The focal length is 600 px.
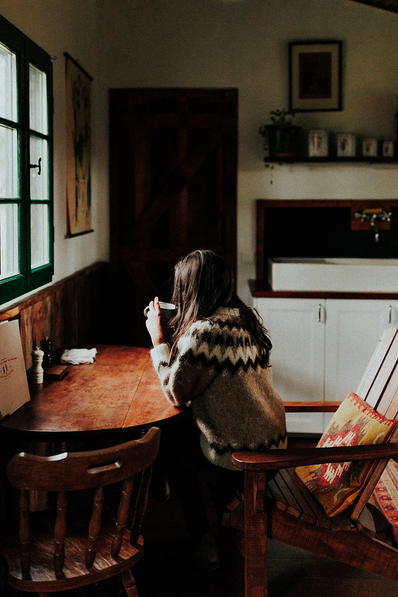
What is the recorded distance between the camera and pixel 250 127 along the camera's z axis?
15.0 feet

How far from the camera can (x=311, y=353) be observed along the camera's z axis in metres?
4.05

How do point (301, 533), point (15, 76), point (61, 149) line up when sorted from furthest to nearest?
point (61, 149) > point (15, 76) > point (301, 533)

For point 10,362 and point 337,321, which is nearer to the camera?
point 10,362

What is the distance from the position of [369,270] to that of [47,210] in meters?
2.18

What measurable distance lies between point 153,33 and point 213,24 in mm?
454

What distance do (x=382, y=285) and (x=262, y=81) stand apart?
179cm

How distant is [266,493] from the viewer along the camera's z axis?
2.08m

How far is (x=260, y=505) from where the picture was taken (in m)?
2.06

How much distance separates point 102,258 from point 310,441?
209 centimetres

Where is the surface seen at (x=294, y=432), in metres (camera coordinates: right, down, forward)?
(0.66, 0.93, 4.16)

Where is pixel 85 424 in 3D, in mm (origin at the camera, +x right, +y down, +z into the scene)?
(-393, 436, 2078)

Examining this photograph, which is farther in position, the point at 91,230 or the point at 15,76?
the point at 91,230

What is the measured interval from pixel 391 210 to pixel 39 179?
2.75 m

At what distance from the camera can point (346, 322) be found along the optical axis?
4020 millimetres

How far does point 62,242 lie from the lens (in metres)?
3.53

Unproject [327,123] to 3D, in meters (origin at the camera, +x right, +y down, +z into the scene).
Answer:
(0.97, -1.32, 4.54)

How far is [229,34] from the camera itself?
4.49 meters

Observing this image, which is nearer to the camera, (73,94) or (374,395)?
(374,395)

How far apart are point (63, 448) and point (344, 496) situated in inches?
53.1

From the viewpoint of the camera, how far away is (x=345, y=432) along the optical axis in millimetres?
2363

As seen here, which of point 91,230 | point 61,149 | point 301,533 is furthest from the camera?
point 91,230

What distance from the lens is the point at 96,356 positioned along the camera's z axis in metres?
3.07
